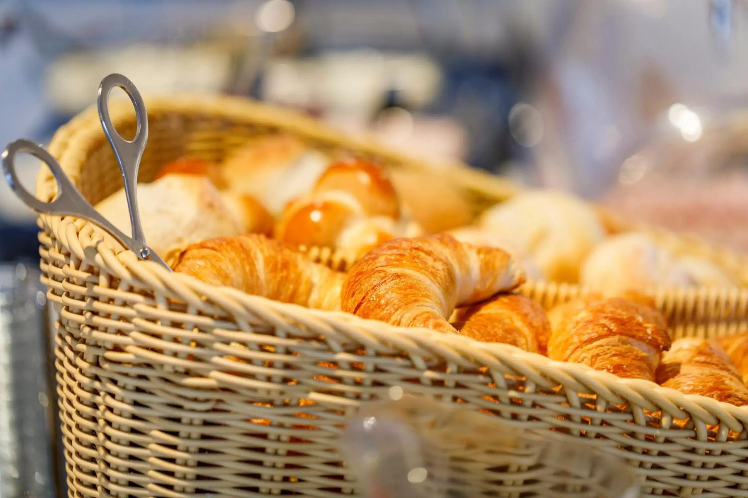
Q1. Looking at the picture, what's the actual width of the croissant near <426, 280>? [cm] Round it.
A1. ~6 cm

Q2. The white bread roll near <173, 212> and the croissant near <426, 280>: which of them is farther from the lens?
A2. the white bread roll

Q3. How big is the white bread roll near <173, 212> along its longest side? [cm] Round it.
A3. ~11 cm

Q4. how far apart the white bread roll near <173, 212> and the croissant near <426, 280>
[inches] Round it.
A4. ~8 in

